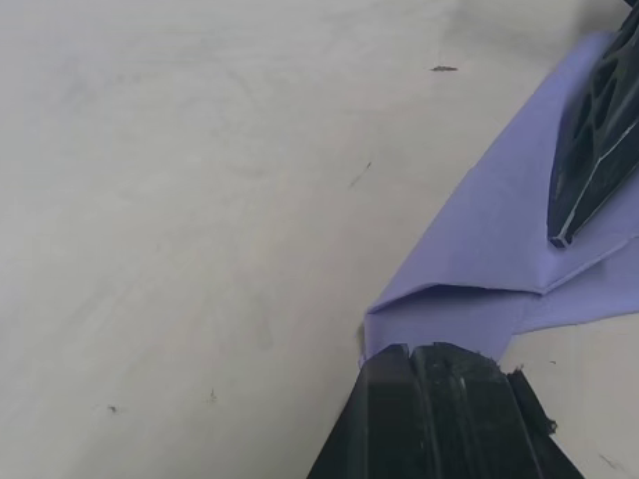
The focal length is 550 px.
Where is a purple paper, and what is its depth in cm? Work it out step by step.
Location: (484, 277)
Opposite edges: (466, 177), (630, 312)
Size in the image = √((630 − 466)² + (312 − 177)²) = 212 px
Physical size ≈ 4.5 cm
Distance = focal length × physical size / size in the image = 550 × 4.5 / 212 = 11.7 cm
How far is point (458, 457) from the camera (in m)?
0.06
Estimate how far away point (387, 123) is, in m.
0.14
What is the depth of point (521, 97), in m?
0.14
